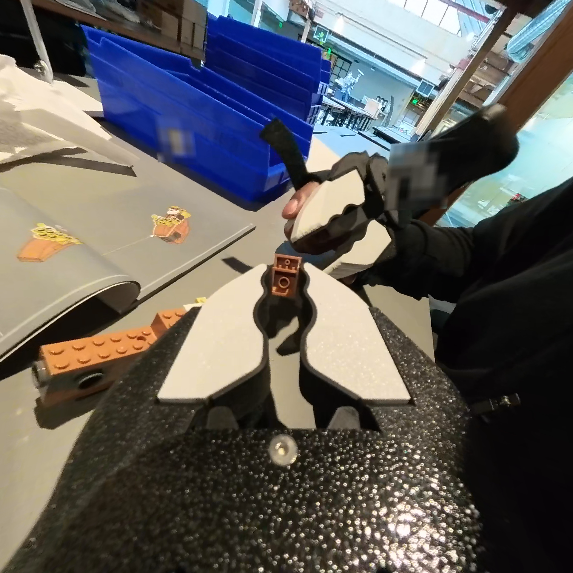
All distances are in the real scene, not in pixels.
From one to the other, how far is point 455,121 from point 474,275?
5.854 metres

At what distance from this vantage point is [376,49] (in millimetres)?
4758

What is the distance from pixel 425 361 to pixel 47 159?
38.6cm

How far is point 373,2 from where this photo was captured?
4.414 m

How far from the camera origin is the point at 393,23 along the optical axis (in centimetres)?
447.6

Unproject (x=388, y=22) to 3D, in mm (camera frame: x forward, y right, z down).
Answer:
(4488, 1908, -4933)

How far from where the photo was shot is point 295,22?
4.891 meters

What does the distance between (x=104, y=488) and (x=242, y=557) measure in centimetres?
2.8

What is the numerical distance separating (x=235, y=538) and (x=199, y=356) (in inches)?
1.73

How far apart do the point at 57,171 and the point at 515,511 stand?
500 mm

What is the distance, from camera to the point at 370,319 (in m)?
0.088

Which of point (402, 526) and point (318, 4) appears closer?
point (402, 526)

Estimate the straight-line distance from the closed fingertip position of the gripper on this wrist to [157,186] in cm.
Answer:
25.1

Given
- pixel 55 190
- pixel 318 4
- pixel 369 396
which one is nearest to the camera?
pixel 369 396

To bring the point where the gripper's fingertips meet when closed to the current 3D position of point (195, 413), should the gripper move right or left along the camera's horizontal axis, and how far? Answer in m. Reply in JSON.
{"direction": "left", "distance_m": 0.022}

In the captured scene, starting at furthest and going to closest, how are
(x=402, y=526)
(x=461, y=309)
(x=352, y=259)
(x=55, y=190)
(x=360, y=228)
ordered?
(x=461, y=309) → (x=55, y=190) → (x=360, y=228) → (x=352, y=259) → (x=402, y=526)

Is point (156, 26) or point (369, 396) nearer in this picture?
point (369, 396)

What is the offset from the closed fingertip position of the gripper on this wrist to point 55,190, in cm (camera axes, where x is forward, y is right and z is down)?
(8.8, -22.1, -8.1)

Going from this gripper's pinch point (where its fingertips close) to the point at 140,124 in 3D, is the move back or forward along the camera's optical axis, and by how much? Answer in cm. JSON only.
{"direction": "forward", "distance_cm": 21.5}

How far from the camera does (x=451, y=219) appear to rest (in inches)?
159.44

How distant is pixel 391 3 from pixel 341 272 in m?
6.881

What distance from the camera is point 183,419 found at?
5.8cm

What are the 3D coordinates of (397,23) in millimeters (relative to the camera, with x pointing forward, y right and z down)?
(4462, 2069, -4888)

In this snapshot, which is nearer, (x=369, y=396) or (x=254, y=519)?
(x=254, y=519)

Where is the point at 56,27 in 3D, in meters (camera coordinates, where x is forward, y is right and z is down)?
(1.194, -1.140, -1.286)

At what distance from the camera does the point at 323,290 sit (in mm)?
104

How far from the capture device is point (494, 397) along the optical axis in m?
0.216
